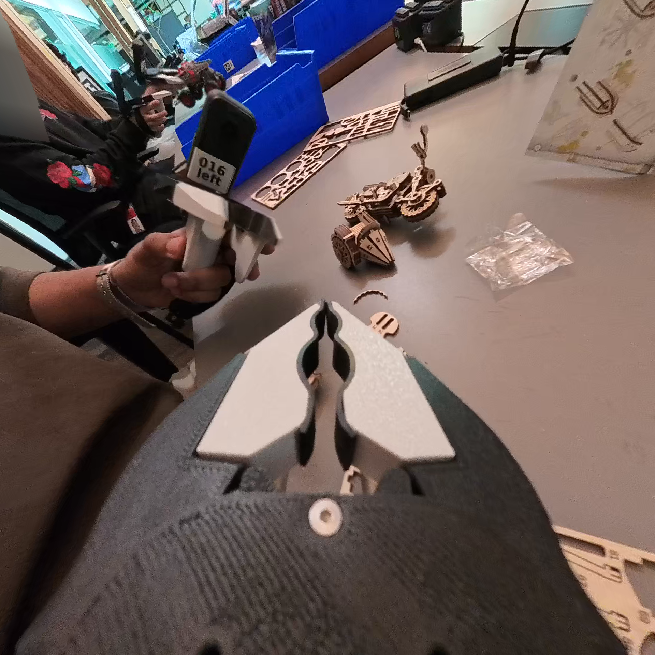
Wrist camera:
Question: farther from camera: the wooden motorcycle model at (393, 198) or pixel (642, 465)?
Answer: the wooden motorcycle model at (393, 198)

Question: How far does the wheel-and-cone sub-assembly at (361, 244) sit from the instruction sheet at (602, 88)?
Answer: 207mm

Question: How far into the scene is the wheel-and-cone sub-assembly at (361, 244), counting from the camera?
Answer: 265mm

Question: Compute the depth of the instruction sheet at (602, 88) in camera coordinates.
Answer: 205mm

Question: How far off is pixel (457, 571) from whoever took this picture?
Answer: 44mm

Question: Of pixel (105, 236) and pixel (644, 325), is the latter farther from the camera? Return a boolean.
Answer: false

